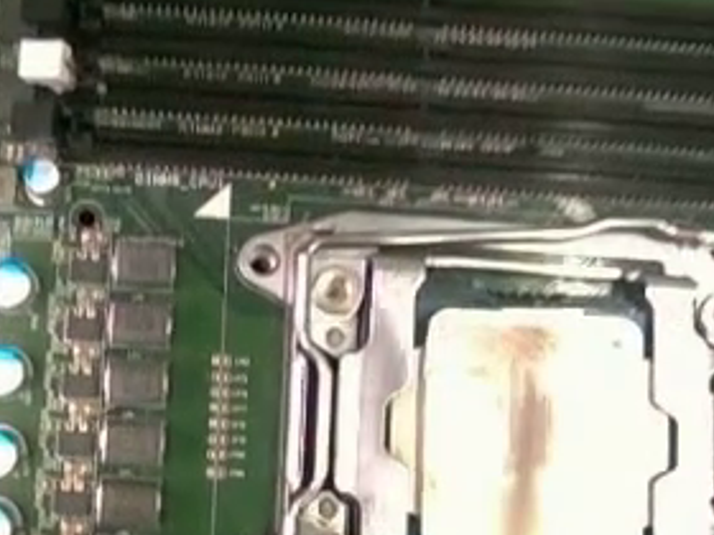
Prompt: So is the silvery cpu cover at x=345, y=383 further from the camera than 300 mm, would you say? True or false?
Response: False

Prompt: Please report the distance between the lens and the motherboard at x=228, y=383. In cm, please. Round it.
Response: 18 cm

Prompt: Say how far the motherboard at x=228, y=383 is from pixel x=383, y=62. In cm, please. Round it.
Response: 7 cm

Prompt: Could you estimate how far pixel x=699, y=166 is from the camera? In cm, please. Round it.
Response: 20 cm

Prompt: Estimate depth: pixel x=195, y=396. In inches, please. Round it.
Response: 7 in

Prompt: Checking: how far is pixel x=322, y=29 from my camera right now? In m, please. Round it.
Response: 0.19 m

